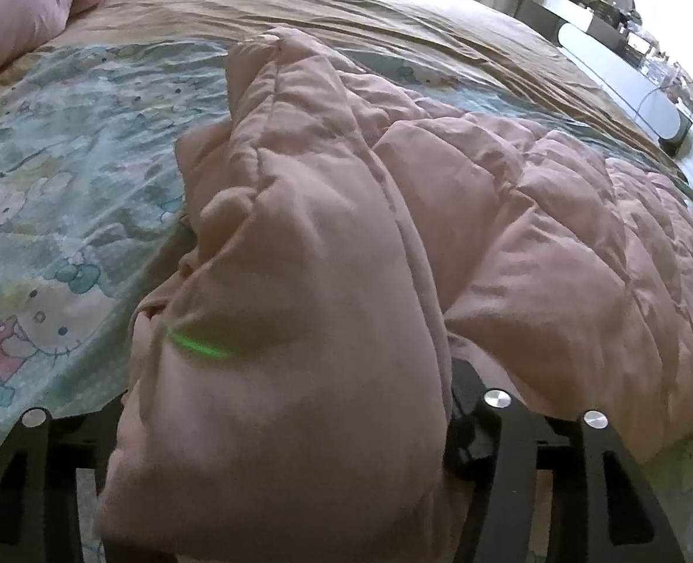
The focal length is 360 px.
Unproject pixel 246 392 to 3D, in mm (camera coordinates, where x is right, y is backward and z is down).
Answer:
(-19, -67, 22)

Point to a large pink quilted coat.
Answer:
(548, 221)

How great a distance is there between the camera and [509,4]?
1933 mm

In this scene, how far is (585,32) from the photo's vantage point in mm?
1407

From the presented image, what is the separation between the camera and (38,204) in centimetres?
21.1

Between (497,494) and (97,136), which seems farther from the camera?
(97,136)

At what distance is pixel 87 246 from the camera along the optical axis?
201 mm

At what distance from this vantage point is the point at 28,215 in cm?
20.2

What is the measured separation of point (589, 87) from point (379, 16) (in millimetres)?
648

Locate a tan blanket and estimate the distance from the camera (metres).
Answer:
(343, 4), 0.643 metres

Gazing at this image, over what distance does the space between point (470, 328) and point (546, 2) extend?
285.9 cm

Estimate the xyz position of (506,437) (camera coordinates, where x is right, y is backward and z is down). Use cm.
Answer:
(3.5, -6.8, 3.5)

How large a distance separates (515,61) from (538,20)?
7.284 ft

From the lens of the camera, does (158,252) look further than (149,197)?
No

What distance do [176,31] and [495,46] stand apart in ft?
2.373

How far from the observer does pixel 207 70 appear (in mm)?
356

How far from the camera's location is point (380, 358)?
7.5cm

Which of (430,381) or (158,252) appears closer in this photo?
(430,381)

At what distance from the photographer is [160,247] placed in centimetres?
21.4
